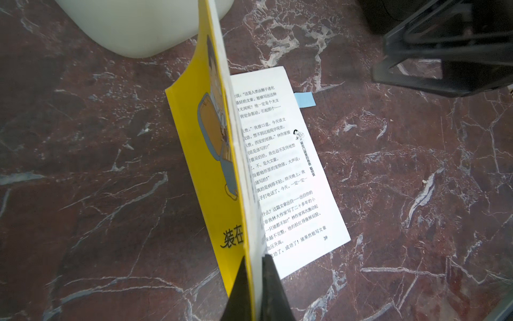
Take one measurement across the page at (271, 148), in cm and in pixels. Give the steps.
True size ≈ 22.5 cm
Edge pixels: (242, 73), (314, 259)
Size in pixels = √((314 - 242)² + (259 - 73)²) = 199 px
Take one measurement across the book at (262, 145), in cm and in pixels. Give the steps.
True size ≈ 15.2 cm
Edge pixels: (190, 174), (307, 128)
Size in pixels = √((307 - 190)² + (174 - 128)²) = 126 px
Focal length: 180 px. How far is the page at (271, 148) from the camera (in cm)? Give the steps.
Distance = focal length · true size / size in pixels = 180 · 22.5 / 199 = 20.4 cm
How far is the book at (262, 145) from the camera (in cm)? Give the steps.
Distance = focal length · true size / size in pixels = 180 · 15.2 / 126 = 21.7 cm
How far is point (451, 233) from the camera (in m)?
0.274
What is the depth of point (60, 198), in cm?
15.8
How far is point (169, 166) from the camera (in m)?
0.186
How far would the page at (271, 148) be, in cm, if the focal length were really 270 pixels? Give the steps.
Distance = focal length · true size / size in pixels = 270 · 22.5 / 199 = 30.5 cm
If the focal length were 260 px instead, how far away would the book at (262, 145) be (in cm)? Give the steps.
Distance = focal length · true size / size in pixels = 260 · 15.2 / 126 = 31.4 cm
